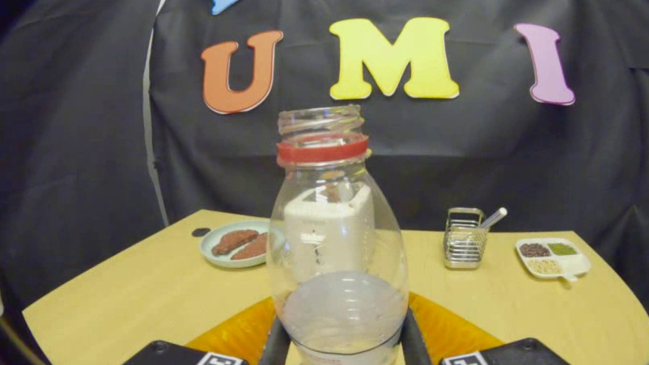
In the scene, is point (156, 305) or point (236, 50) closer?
point (156, 305)

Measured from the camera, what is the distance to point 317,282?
0.090 m

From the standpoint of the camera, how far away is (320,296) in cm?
9.0

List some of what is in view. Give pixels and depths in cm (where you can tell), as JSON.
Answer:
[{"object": "wooden table", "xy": [142, 298], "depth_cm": 39.6}, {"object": "clear bottle", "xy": [341, 282]}, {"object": "wire holder", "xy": [466, 240]}, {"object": "white cup", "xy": [327, 234], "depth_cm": 8.9}, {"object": "orange round coaster", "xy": [231, 337], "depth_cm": 9.0}, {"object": "green plate", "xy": [235, 244], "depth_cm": 56.6}]

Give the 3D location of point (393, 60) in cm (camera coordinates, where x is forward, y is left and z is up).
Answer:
(61.9, -17.6, 37.5)

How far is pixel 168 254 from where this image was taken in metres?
0.568

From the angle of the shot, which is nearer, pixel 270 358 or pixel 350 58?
pixel 270 358

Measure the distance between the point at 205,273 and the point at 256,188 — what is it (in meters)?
0.400

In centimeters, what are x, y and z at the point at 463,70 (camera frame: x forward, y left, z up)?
(55.9, -34.9, 33.7)

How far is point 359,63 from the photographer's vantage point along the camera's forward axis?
65.2 cm

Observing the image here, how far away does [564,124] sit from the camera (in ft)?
1.556

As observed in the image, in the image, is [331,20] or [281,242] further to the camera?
[331,20]

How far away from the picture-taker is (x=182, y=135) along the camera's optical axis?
90.0 centimetres

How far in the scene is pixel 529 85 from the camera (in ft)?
1.618

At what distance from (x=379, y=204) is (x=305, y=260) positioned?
0.119 ft

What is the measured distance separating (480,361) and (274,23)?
0.975 m

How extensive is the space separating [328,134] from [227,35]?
0.996 m

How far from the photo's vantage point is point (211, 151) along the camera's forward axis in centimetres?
87.1
